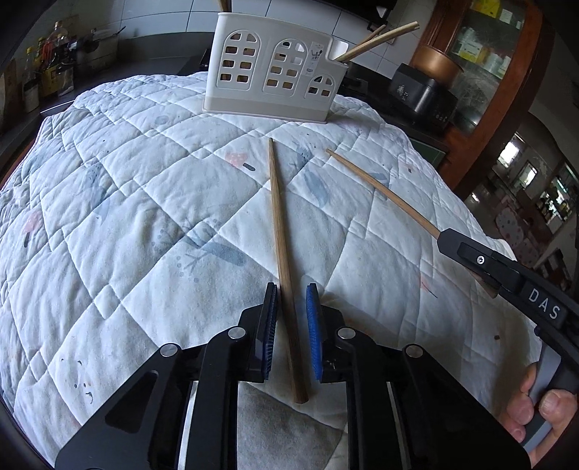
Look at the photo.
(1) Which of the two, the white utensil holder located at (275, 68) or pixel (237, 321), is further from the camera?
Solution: white utensil holder located at (275, 68)
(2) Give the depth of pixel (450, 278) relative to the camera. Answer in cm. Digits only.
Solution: 18.4
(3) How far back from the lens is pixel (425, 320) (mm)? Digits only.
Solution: 144
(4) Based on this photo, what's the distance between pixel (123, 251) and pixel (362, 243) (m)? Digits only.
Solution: 0.176
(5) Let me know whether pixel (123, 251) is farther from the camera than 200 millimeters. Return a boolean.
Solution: false
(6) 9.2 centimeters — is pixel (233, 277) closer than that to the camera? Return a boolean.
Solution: false
